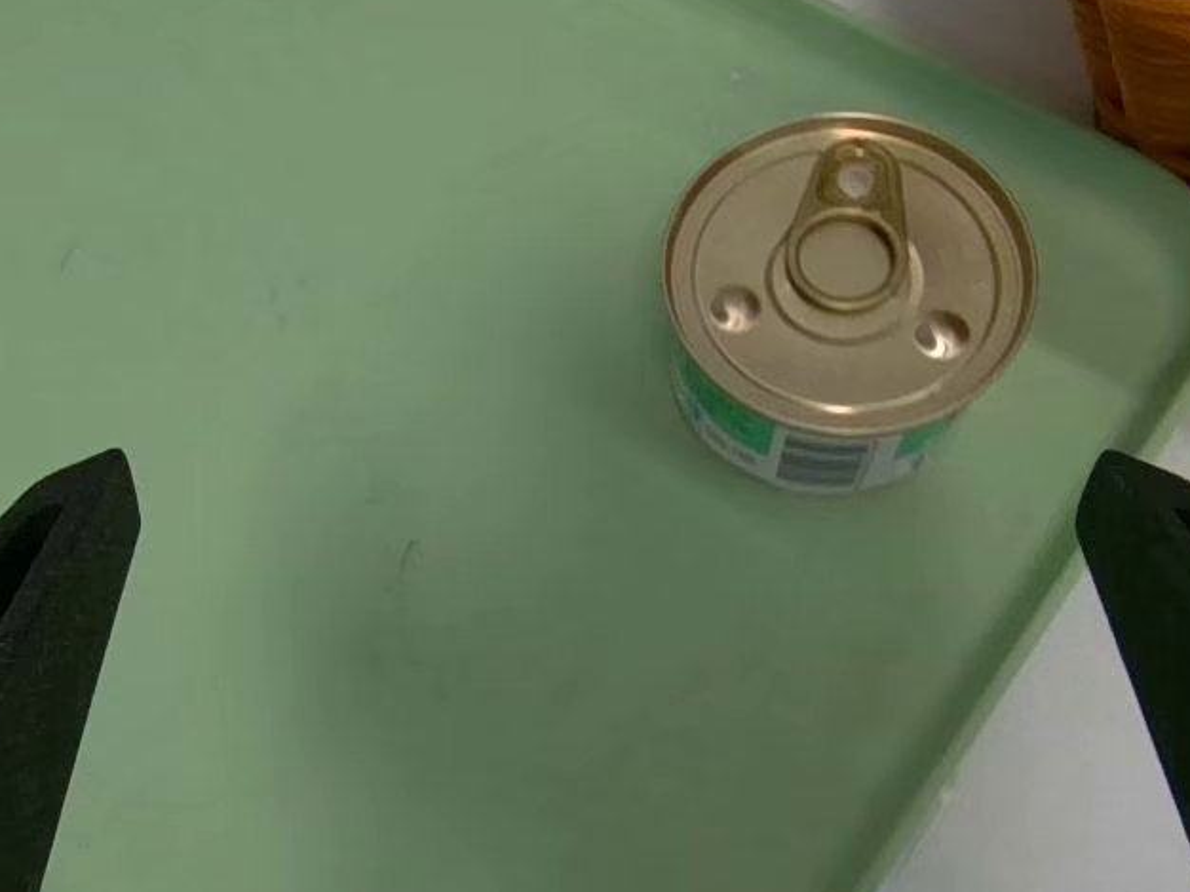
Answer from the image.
**What does the gold pull-tab lid measure across?**
Looks like 2.0 centimeters.

**Find the distance between the gold pull-tab lid and the camera.**
22.4 centimeters.

